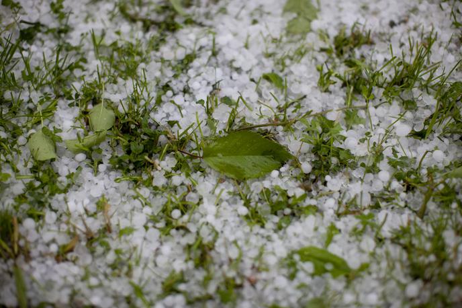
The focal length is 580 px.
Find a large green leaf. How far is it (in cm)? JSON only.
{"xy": [244, 155], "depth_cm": 45.4}
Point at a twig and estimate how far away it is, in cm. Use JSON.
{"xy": [299, 118], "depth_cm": 47.7}
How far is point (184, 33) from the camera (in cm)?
55.3
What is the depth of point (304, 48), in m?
0.544
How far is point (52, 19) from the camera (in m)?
0.552
